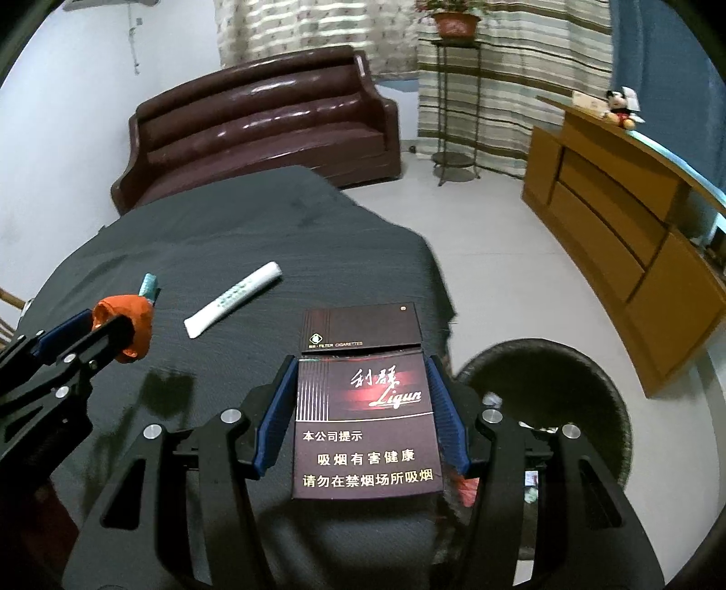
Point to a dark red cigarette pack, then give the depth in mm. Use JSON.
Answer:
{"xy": [365, 408], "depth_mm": 97}

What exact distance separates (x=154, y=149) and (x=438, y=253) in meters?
2.070

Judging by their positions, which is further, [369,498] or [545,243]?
[545,243]

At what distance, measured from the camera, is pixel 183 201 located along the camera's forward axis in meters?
0.435

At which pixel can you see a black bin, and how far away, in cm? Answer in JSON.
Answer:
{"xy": [544, 386], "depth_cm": 27.9}

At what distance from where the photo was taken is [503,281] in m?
0.992

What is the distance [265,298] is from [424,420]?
6.39 inches

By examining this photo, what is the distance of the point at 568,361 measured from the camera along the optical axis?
9.99 inches

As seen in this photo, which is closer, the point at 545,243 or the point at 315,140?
the point at 545,243

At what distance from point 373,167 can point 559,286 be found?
1.208 meters

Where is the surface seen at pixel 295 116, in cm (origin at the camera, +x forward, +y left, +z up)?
(155.4, 45.6, 118.6)

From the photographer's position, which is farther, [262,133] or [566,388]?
[262,133]

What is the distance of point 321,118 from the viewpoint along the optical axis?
5.253ft

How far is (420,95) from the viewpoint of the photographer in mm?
1611

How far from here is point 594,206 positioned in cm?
78.9

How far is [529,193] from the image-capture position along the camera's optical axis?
1297 millimetres

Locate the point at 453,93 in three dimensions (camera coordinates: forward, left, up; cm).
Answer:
(140.3, -58.1, 130.1)

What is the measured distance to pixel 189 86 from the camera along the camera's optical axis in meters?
1.243

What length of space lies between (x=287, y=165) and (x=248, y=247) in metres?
1.379
